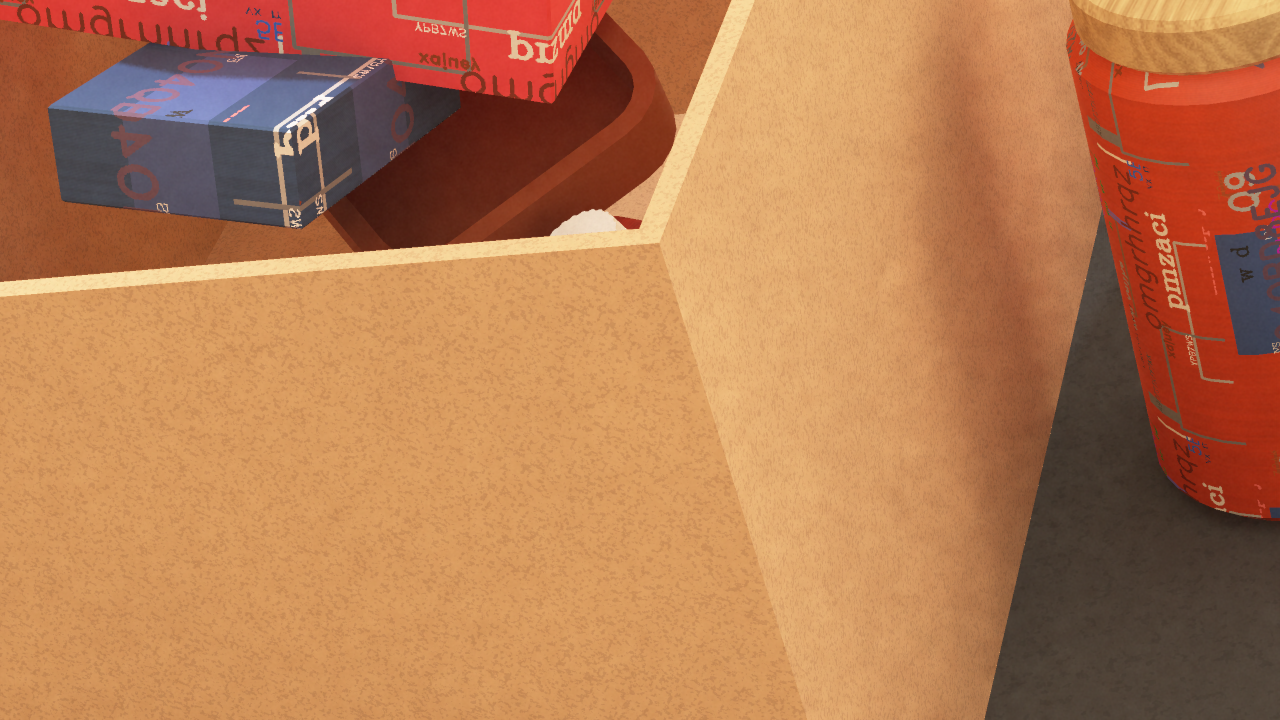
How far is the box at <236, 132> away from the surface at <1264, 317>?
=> 26.3cm
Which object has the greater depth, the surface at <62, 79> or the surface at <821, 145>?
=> the surface at <62, 79>
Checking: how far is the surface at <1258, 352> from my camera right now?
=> 84.9cm
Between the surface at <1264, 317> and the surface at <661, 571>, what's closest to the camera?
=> the surface at <661, 571>
